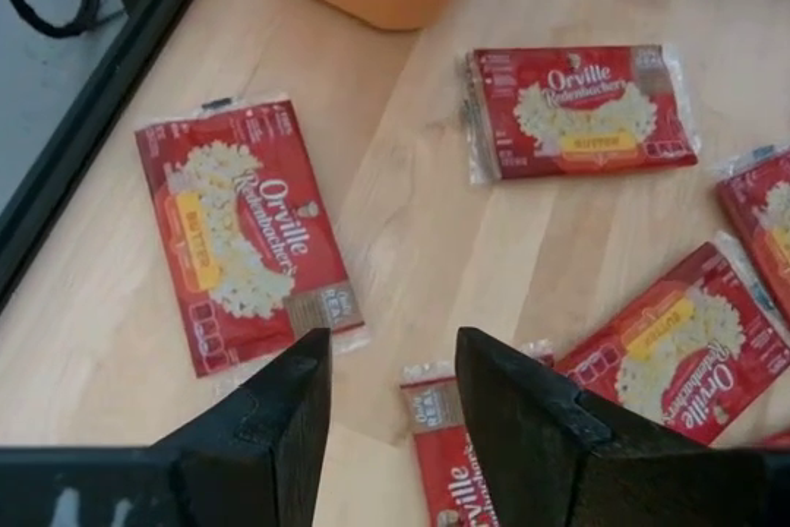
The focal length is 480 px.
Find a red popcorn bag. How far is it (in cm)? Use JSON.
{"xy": [697, 346], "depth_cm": 32.0}
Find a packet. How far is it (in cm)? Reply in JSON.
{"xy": [577, 110], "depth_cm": 35.1}
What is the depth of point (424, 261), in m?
0.321
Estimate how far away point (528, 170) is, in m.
0.334
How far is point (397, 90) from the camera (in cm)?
34.6
